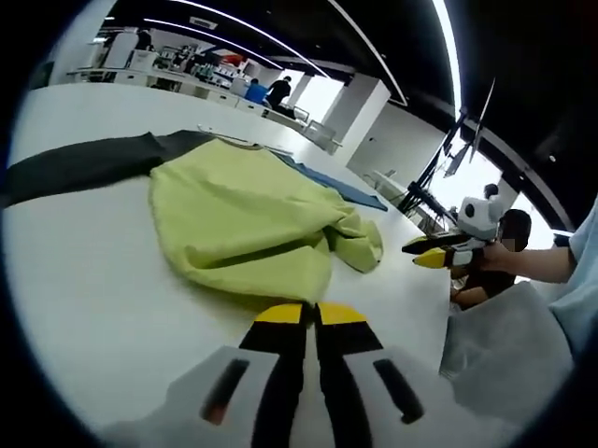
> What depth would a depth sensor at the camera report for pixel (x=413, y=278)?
30.5 centimetres
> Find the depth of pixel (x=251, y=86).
211.7 centimetres
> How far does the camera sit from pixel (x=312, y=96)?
534.8 centimetres
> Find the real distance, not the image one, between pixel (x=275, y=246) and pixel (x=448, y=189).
436.9 centimetres
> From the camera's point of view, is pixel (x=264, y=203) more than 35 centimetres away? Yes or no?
no
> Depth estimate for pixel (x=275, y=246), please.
18.3 centimetres
